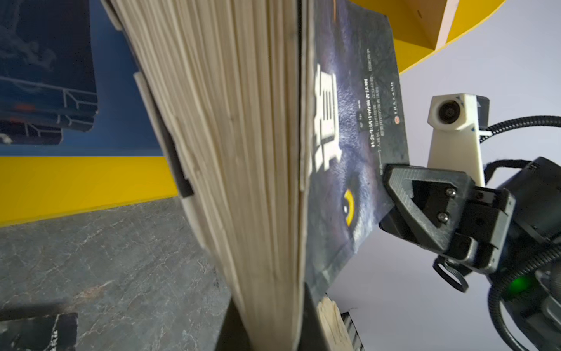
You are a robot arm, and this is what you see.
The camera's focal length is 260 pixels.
range to the spot at pixel (148, 62) = 6 cm.
farther from viewpoint the spot at pixel (503, 49) vs the spot at pixel (49, 204) = The spot at pixel (503, 49).
far object the spot at pixel (0, 234) vs the spot at pixel (74, 222) = The spot at pixel (74, 222).
